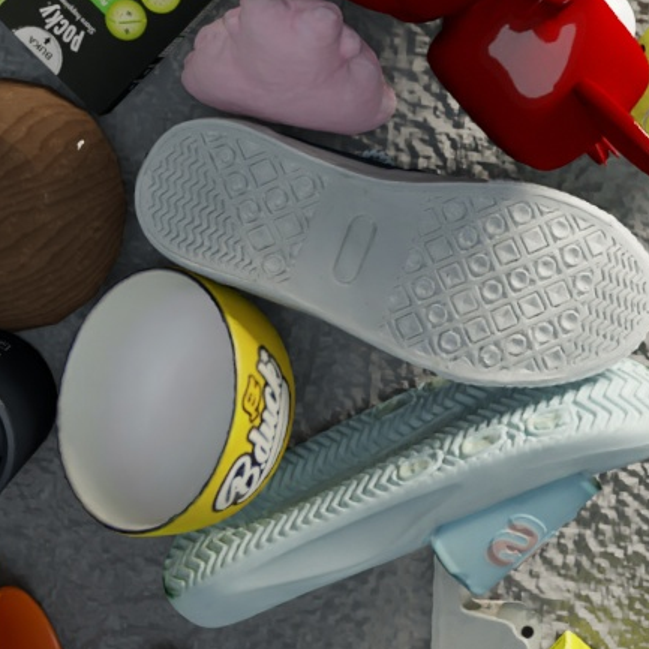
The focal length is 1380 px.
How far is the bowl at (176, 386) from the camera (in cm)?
62.0
